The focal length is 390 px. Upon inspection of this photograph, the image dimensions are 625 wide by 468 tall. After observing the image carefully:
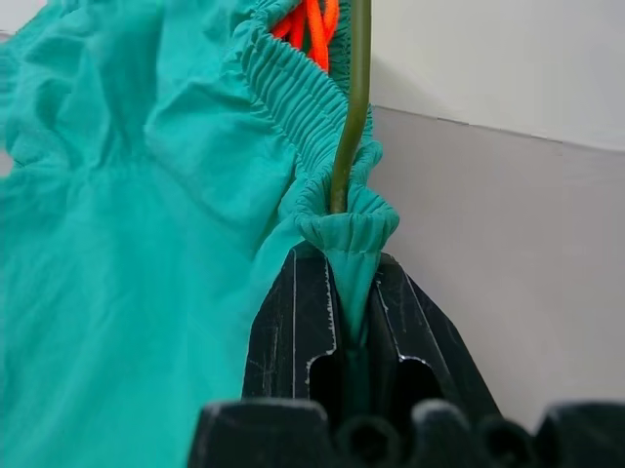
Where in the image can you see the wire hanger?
(354, 108)

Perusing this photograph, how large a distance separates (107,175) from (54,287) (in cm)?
6.5

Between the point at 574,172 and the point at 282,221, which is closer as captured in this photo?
the point at 282,221

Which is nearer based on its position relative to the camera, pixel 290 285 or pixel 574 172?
pixel 290 285

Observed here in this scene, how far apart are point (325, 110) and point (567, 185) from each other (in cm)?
27.6

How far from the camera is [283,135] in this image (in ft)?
0.390

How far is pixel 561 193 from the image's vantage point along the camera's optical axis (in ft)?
0.971

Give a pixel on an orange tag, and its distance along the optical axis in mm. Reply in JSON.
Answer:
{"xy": [310, 21], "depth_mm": 119}

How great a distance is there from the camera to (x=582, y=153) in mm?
316

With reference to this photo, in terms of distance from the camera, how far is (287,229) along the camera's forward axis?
10.6 centimetres

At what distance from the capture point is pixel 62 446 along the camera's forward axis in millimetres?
168

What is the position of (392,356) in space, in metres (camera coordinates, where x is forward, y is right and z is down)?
(0.061, 0.013, 0.019)

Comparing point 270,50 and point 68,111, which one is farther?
point 68,111

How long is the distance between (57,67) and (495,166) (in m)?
0.306

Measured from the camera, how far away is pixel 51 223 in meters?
0.206

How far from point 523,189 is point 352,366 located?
11.02 inches

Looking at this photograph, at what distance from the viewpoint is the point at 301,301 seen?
6.7 cm

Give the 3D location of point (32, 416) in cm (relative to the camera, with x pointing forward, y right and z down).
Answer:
(17.2, -12.4, 8.3)

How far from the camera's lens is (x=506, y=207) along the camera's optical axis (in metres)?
0.284
